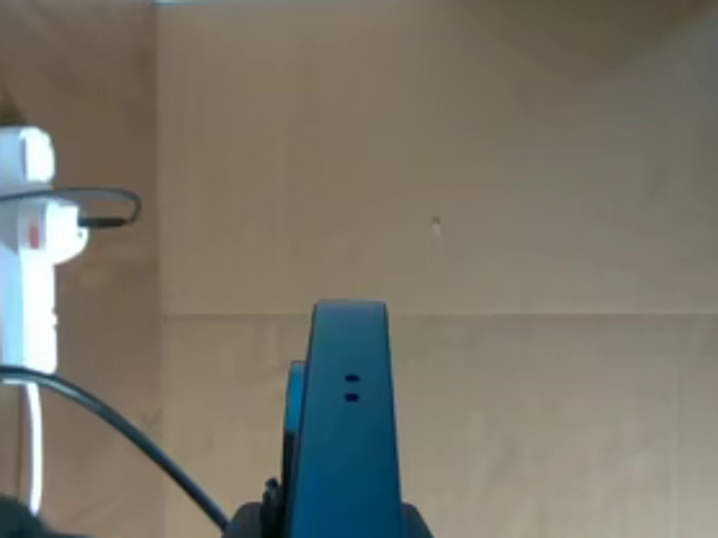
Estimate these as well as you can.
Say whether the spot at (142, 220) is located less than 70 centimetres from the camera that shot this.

Nope.

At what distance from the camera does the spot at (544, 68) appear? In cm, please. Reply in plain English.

The spot at (544, 68) has a depth from the camera of 101.4 centimetres.

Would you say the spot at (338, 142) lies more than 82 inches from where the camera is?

Nope.

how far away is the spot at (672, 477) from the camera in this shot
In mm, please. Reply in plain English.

In this image, the depth of the spot at (672, 477) is roughly 1018 millimetres.

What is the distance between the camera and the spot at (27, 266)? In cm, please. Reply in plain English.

The depth of the spot at (27, 266) is 65.8 centimetres.

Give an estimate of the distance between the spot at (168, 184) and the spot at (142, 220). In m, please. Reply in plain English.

Taking depth into account, the spot at (168, 184) and the spot at (142, 220) are 0.074 metres apart.

